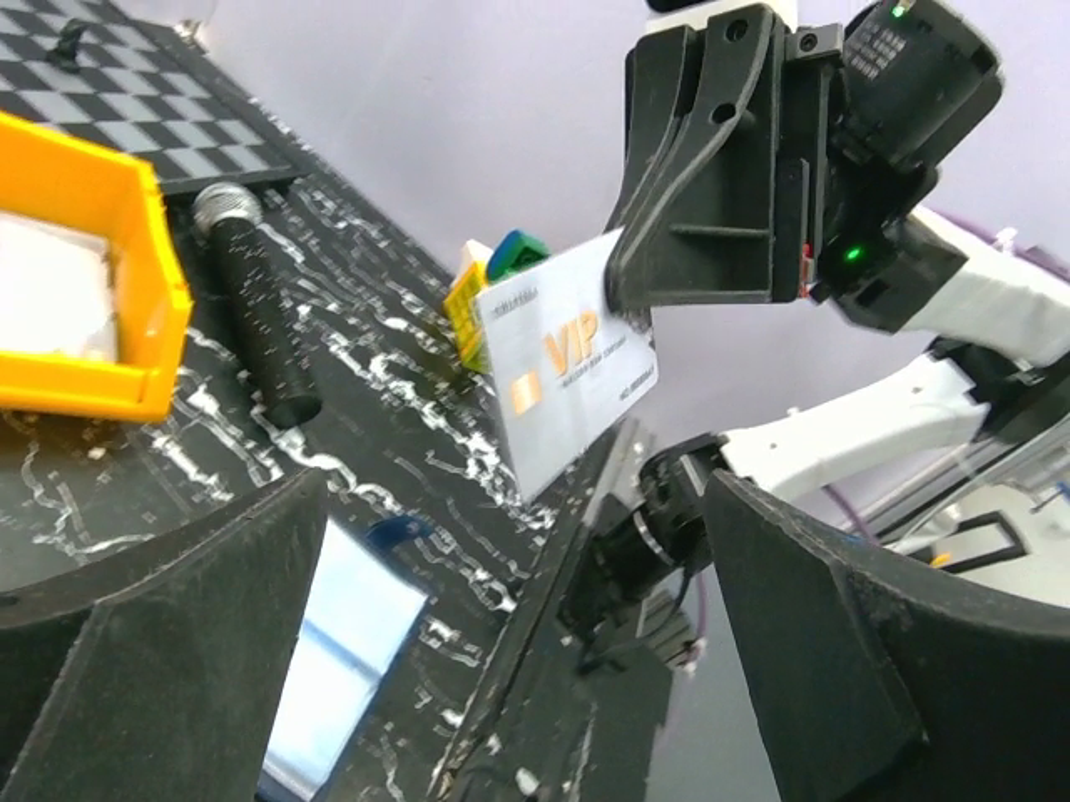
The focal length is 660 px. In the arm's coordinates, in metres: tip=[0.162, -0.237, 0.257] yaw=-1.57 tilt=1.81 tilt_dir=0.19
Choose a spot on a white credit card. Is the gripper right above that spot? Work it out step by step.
White credit card: pixel (574, 366)
Spot straight below the gripper: below the picture
Offset right in the picture ≈ 0.007 m
Offset up in the picture ≈ 0.039 m
Picture right, in the arm's axes = (cos(yaw), sin(yaw)) = (cos(-1.57), sin(-1.57)) = (0.001, -1.000)
Picture up, in the arm's axes = (-sin(yaw), cos(yaw)) = (1.000, 0.001)
Move = offset right × picture right + offset up × picture up = 0.007 × (0.001, -1.000) + 0.039 × (1.000, 0.001) = (0.039, -0.007) m
New position = tip + move = (0.162, -0.237) + (0.039, -0.007) = (0.201, -0.244) m
Length of the move = √(0.039² + (-0.007)²) = 0.040 m
Lined up (within 0.02 m)? 0.040 ≥ 0.02, so no
